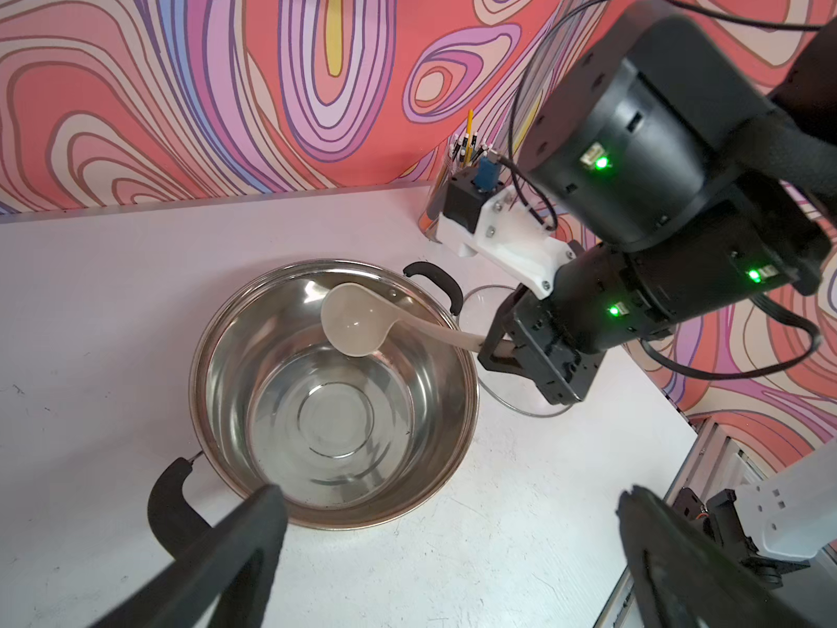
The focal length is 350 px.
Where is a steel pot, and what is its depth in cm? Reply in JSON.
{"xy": [269, 332], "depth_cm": 38.2}
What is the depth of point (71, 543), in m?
0.280
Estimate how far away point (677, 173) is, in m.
0.133
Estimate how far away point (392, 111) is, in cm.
65.6
